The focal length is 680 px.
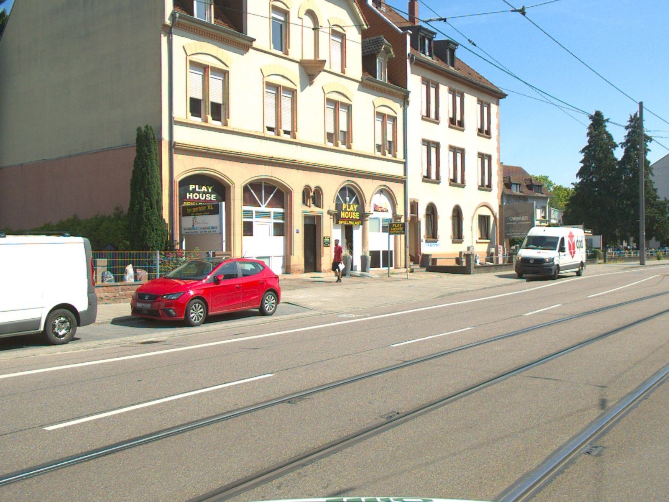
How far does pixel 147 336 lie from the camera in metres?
14.2

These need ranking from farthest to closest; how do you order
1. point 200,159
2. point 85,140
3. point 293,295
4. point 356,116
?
point 356,116
point 85,140
point 200,159
point 293,295

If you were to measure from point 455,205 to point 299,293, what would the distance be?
19697 mm

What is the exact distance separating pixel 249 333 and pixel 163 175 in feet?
36.4

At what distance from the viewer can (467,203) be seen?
42363 mm

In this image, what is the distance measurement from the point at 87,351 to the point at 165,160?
12724 millimetres

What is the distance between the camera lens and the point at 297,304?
20.5 m

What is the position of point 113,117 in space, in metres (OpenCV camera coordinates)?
(-8.36, -4.81, 25.71)

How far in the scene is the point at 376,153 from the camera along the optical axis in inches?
1354

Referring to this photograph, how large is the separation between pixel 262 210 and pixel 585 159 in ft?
199

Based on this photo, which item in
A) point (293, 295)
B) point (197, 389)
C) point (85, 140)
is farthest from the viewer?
point (85, 140)

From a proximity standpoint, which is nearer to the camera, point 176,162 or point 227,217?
point 176,162

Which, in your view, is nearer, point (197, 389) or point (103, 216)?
point (197, 389)

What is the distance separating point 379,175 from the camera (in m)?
34.4

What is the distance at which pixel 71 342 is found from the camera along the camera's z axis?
40.8 ft

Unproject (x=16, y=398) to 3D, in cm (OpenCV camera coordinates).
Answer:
(-364, 162, 780)

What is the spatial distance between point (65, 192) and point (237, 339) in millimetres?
17374

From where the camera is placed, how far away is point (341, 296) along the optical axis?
23191 millimetres

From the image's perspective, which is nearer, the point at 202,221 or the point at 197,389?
the point at 197,389

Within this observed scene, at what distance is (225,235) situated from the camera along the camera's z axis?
2276 centimetres

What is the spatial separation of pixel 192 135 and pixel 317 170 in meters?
7.07

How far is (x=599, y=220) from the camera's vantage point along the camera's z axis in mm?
77094

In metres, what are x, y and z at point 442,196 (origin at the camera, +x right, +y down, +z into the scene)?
(6.37, -3.08, 39.82)
